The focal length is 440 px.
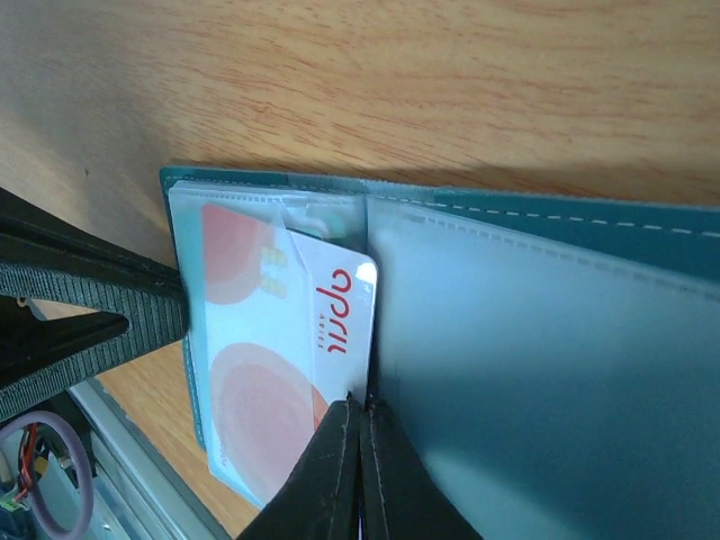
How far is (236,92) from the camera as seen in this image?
110mm

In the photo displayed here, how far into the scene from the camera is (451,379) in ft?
0.262

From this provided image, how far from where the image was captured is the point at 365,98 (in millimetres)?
86

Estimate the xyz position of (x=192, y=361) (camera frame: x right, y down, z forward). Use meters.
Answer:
(-0.050, 0.029, 0.135)

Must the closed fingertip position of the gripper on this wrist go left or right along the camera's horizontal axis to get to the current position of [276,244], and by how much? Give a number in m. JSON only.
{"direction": "left", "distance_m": 0.018}

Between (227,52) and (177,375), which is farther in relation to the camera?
(177,375)

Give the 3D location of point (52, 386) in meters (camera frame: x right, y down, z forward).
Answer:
(-0.084, 0.033, 0.121)

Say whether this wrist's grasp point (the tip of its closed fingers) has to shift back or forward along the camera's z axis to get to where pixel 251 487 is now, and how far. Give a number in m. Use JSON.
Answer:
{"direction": "forward", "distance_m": 0.033}

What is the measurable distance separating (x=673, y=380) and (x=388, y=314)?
0.150 ft

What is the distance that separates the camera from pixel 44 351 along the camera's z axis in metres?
0.130

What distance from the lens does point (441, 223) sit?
7.5cm

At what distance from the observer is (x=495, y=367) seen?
0.242ft

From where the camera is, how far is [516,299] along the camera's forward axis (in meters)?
0.069

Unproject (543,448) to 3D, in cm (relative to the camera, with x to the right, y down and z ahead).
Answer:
(3.1, 3.0, 7.2)

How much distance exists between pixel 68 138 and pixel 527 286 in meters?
0.202

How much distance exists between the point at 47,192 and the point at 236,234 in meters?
0.180

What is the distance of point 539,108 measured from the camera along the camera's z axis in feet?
0.218

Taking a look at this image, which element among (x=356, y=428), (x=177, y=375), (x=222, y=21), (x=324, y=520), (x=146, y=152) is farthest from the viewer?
(x=177, y=375)

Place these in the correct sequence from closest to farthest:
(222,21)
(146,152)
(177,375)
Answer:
1. (222,21)
2. (146,152)
3. (177,375)

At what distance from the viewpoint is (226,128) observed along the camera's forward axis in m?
0.116

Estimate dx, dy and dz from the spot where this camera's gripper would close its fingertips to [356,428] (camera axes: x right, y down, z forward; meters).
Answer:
(-0.001, -0.004, -0.014)

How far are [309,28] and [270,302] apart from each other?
59 mm

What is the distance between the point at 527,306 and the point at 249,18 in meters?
0.087

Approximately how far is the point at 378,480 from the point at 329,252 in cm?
4.2

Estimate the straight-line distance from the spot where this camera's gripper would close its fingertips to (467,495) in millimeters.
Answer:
25

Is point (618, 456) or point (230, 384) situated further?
point (230, 384)

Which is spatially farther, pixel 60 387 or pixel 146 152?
pixel 146 152
